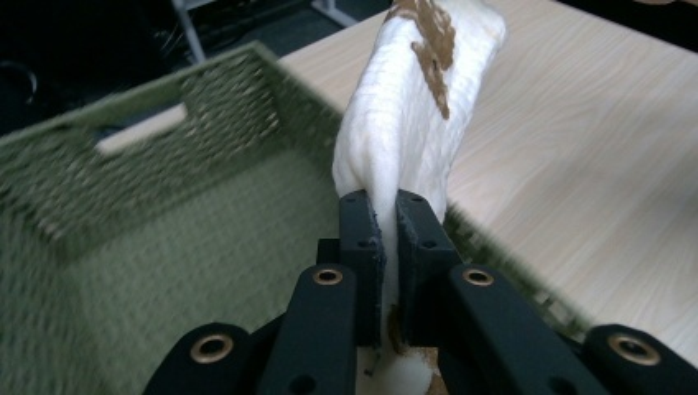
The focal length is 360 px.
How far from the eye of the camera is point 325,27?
72.47 inches

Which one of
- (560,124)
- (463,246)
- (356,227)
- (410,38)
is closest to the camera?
(356,227)

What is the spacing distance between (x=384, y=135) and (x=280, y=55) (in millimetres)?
1753

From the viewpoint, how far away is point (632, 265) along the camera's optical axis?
0.32 metres

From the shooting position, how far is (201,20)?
181.8 centimetres

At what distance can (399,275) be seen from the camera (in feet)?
0.30

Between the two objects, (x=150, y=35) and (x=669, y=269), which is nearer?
(x=669, y=269)

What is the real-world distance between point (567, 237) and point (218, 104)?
36.5 centimetres

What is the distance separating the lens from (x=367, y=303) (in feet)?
0.26

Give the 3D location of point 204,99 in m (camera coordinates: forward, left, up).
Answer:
(0.344, 0.138, 0.094)

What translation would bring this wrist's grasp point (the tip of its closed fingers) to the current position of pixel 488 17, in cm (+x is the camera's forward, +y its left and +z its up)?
(6.3, -5.9, 9.6)

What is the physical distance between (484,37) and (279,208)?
9.79 inches

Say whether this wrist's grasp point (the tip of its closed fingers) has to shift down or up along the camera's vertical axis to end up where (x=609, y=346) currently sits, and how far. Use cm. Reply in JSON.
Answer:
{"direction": "down", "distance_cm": 1.7}

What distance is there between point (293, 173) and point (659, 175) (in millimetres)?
393

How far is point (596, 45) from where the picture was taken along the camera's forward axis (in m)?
0.53

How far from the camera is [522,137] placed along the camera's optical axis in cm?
41.8

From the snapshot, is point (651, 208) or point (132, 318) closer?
point (132, 318)

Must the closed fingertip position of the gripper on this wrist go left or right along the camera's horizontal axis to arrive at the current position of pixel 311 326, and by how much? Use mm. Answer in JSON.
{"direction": "left", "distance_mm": 16}

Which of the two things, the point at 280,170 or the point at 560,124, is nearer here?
the point at 280,170

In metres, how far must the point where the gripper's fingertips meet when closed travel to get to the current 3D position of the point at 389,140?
0.03

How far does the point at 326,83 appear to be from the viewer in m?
0.49

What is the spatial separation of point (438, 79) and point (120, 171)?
31.9 cm

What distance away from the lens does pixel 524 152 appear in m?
0.40

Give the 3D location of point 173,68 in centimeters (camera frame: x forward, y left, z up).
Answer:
(164.0, 80.4, 59.5)

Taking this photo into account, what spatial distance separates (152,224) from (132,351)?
12.0cm

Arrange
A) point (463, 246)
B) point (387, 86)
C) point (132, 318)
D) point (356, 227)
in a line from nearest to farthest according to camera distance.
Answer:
point (356, 227) → point (387, 86) → point (463, 246) → point (132, 318)

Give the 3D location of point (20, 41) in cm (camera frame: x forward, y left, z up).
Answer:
(124.9, 115.1, 54.6)
